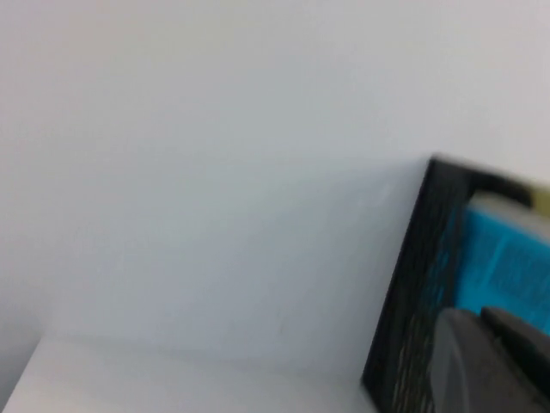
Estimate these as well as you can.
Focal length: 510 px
What's the distance to the spot at (27,396) from the camera position?
1. 30 cm
2. 52 cm

2

closer to camera: the spot at (91,126) or the spot at (538,298)?
1. the spot at (91,126)
2. the spot at (538,298)

2

Compute the depth of the spot at (517,77) in camera coordinates.
1. 61 cm
2. 41 cm
3. 138 cm
4. 92 cm

1

Given 100 cm, is the spot at (4,246) nearer the camera than that?
1. Yes
2. No

1

